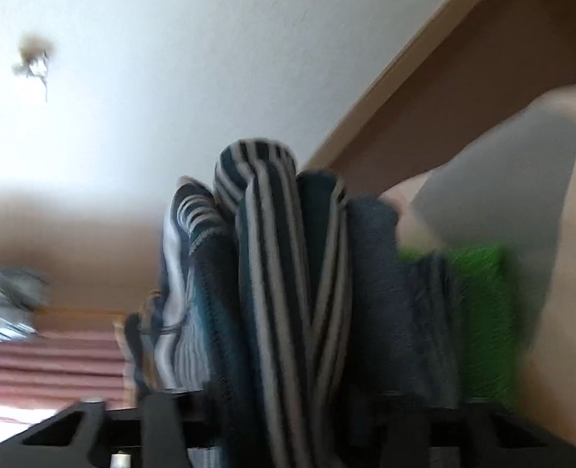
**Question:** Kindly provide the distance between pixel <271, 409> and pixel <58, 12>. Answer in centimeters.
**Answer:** approx. 106.5 centimeters

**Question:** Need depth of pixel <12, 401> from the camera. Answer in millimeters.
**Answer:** approx. 1282 millimeters

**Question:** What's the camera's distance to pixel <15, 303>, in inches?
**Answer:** approx. 51.4 inches

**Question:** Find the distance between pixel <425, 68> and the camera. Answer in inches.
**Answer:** approx. 41.0 inches

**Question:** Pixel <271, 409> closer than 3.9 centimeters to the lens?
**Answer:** no

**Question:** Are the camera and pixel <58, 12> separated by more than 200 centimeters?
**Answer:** no

